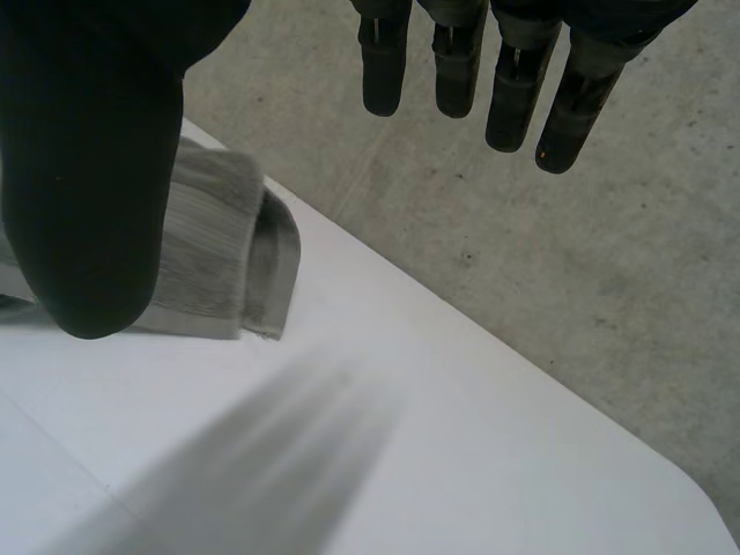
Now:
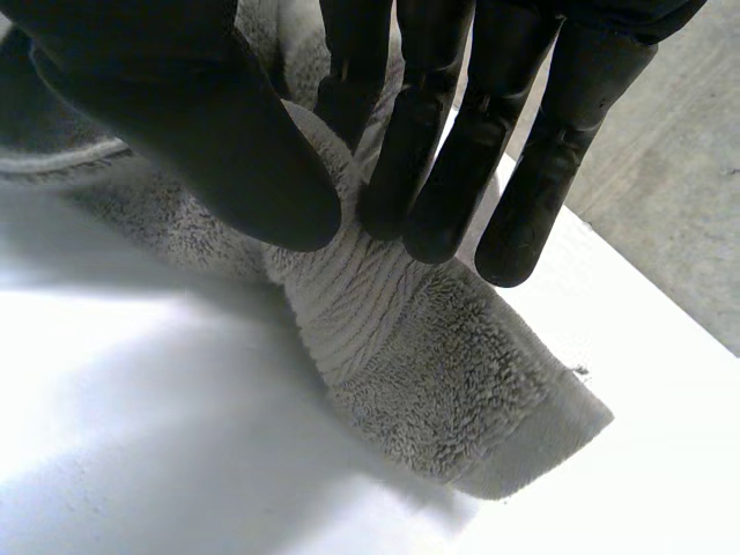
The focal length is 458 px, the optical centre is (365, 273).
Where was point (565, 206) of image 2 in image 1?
[322, 214]
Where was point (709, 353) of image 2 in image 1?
[441, 317]
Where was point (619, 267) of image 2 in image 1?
[368, 261]
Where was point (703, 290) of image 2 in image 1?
[434, 268]
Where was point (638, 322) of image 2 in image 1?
[379, 306]
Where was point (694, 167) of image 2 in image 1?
[407, 170]
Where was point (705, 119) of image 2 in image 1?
[407, 132]
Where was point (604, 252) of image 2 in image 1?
[355, 251]
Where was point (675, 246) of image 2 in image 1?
[409, 236]
